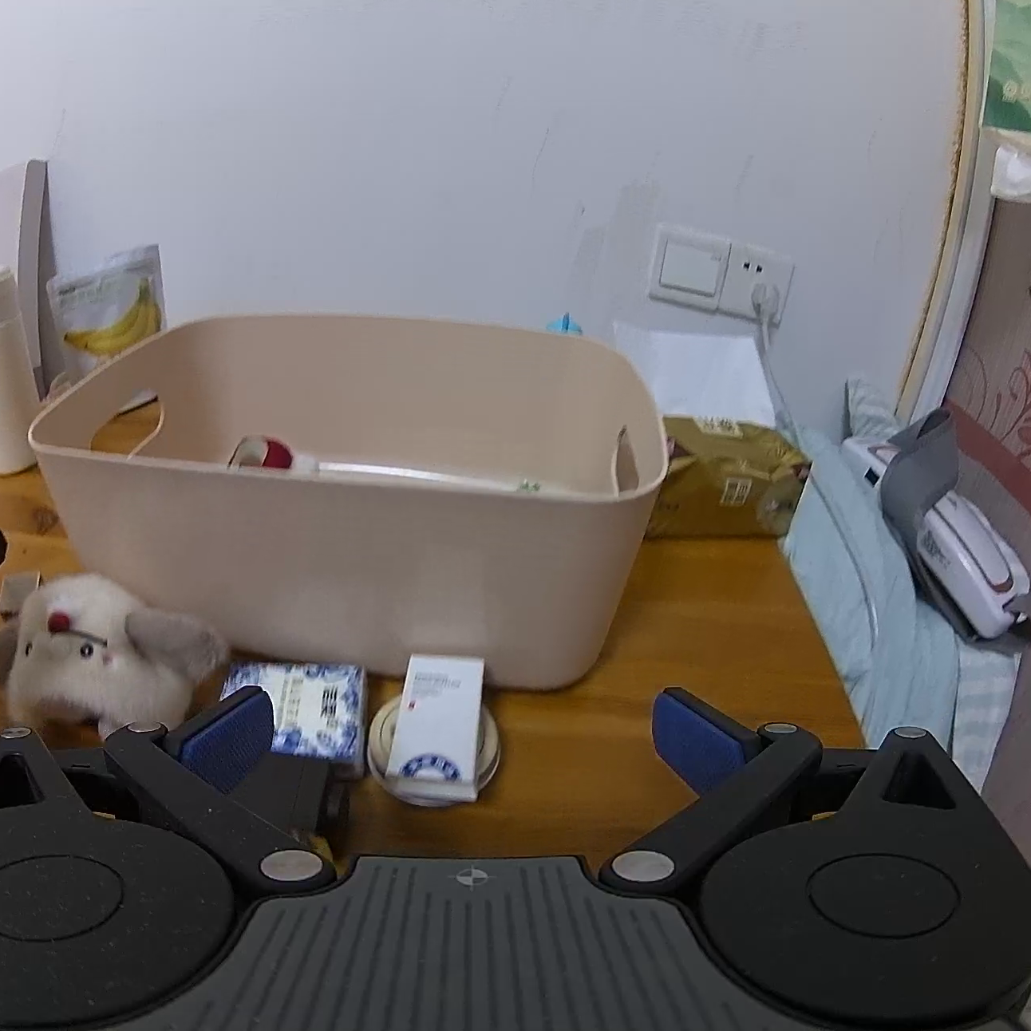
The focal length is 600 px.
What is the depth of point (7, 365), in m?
0.361
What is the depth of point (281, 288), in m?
0.641
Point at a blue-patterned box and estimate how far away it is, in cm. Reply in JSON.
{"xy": [318, 701], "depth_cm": 23.9}
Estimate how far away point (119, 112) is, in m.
0.483
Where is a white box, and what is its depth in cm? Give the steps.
Position in the image: (438, 719)
Edge pixels: (396, 725), (478, 730)
Span in pixels = √((478 − 396)² + (730 − 725)²) = 82 px
Real span ≈ 3.1 cm
Depth = focal length × real span / span in pixels = 600 × 3.1 / 82 = 22.7 cm
